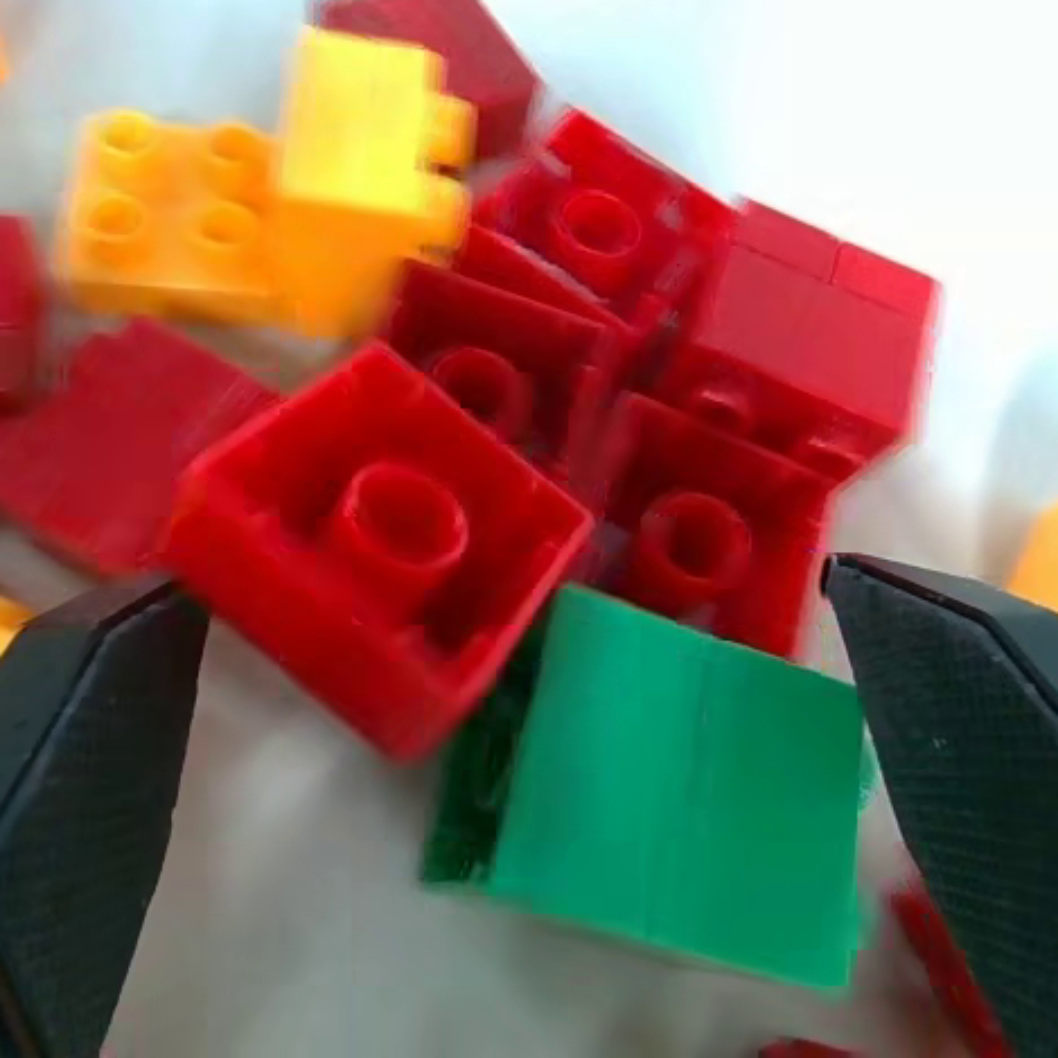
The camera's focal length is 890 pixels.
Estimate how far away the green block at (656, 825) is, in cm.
9.3
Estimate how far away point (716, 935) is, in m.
0.087
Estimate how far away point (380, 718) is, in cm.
8.6
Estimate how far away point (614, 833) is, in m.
0.089
